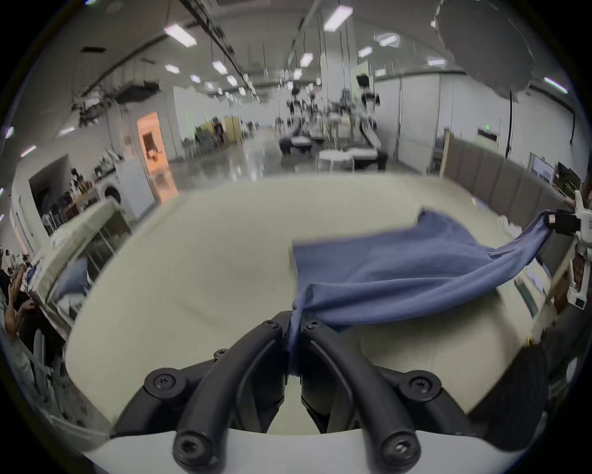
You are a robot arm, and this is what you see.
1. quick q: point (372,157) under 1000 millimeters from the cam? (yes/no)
No
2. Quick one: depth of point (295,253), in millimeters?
424 millimeters
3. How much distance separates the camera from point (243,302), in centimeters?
33.0 centimeters
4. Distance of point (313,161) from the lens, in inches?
122.4 inches
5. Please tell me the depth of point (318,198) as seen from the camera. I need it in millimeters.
695 millimeters
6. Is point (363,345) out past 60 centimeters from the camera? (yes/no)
No
